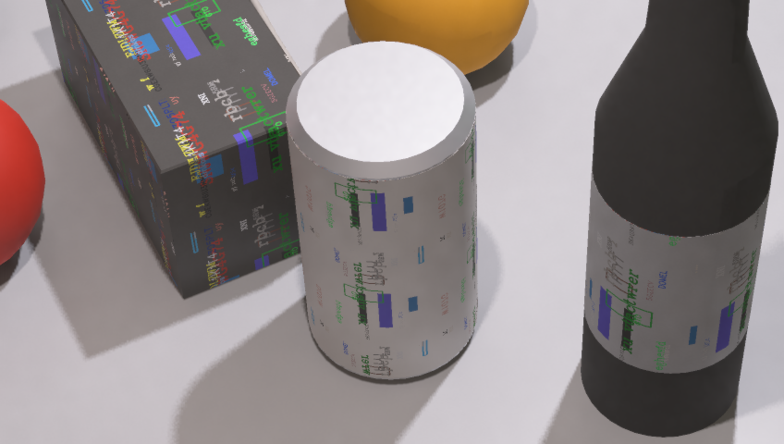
I'm checking: the can located at x=386, y=206 further than 0.3 m from the camera? Answer: Yes
Which is nearer to us in this shot, the point at x=87, y=206 or the point at x=430, y=257? Answer: The point at x=430, y=257
From the camera, how far is the point at x=187, y=85? Answer: 0.765 m
Depth of the box located at x=189, y=126 from the viewer? Answer: 0.751 m
